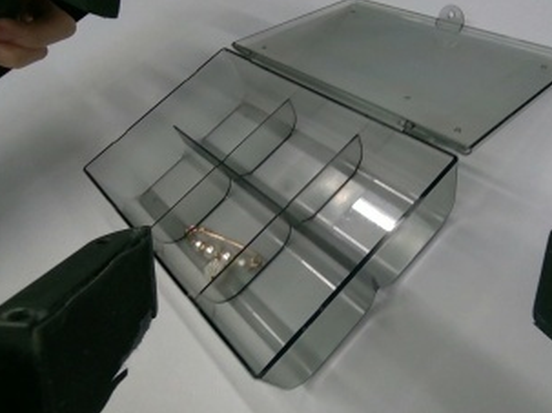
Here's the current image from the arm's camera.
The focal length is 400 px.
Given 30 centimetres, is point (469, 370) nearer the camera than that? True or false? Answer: True.
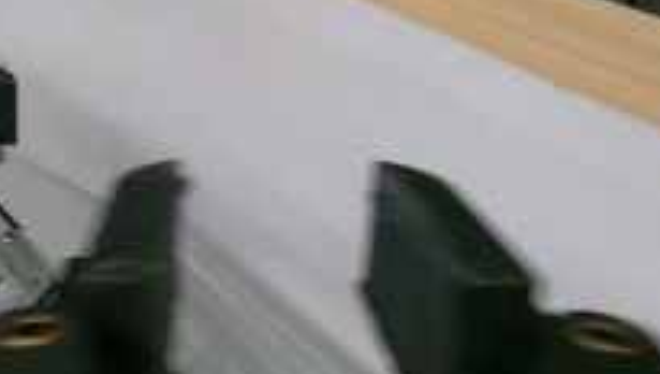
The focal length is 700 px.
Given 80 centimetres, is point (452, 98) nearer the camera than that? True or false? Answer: True.
